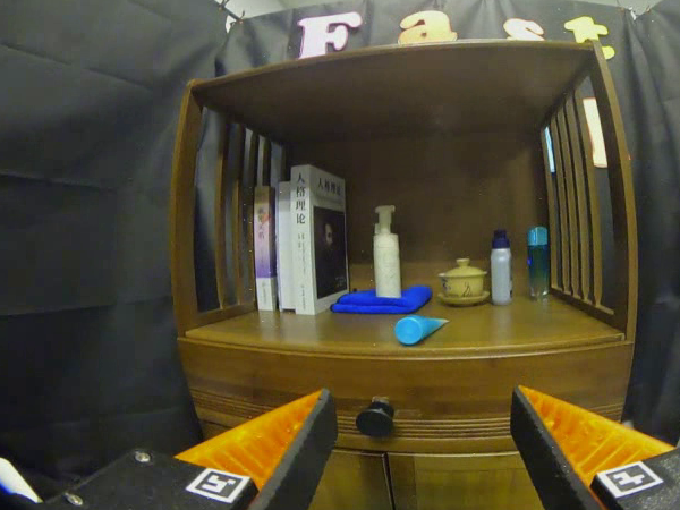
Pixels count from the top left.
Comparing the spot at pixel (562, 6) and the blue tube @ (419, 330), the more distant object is the spot at pixel (562, 6).
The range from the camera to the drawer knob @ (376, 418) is 0.33 metres.
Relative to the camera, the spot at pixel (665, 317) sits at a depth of 0.83 metres.
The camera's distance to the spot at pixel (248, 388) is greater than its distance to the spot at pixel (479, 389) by 0.08 metres.
